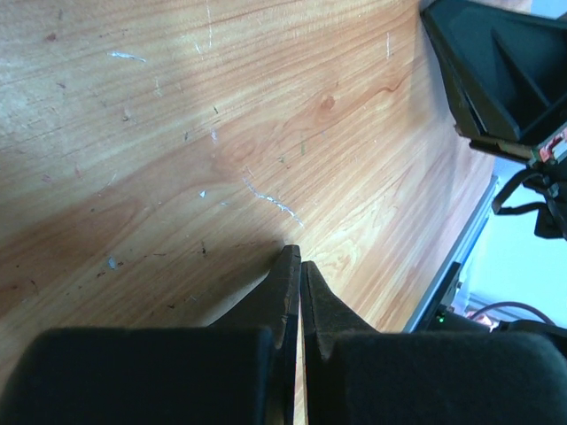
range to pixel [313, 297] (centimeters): 10
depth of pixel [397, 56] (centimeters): 18
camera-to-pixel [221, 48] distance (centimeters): 10
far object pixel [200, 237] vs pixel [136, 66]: pixel [200, 237]
